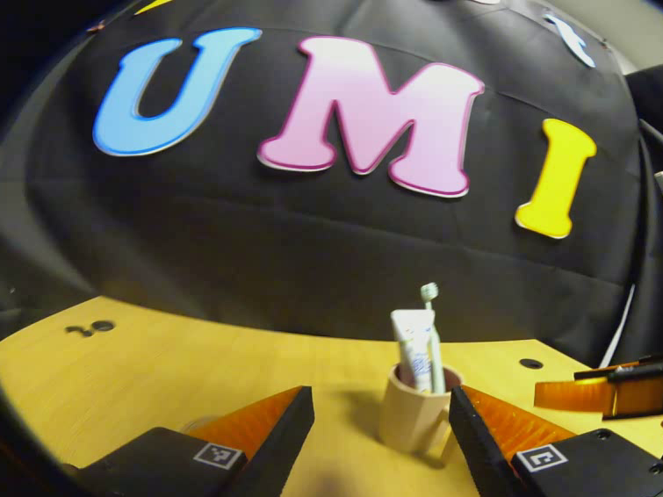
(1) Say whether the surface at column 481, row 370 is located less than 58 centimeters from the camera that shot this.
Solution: yes
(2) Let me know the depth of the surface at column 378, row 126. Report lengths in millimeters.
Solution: 427 millimeters
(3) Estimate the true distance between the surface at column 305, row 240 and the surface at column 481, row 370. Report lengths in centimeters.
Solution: 41.3 centimeters
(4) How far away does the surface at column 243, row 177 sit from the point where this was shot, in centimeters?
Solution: 42.9 centimeters
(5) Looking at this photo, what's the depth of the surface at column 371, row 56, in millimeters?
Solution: 399 millimeters
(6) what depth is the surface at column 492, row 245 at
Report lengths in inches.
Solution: 19.0 inches
